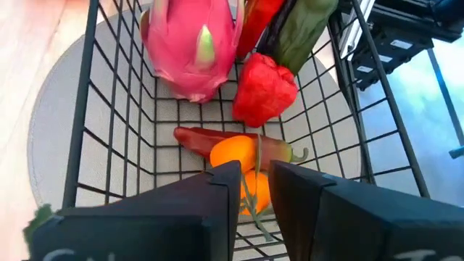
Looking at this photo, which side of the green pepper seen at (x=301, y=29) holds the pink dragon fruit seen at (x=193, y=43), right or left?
Left.
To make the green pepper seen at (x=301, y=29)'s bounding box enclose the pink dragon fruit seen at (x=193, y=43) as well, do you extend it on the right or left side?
Left.
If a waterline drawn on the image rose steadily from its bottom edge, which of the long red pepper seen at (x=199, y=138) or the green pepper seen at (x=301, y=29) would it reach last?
The green pepper.
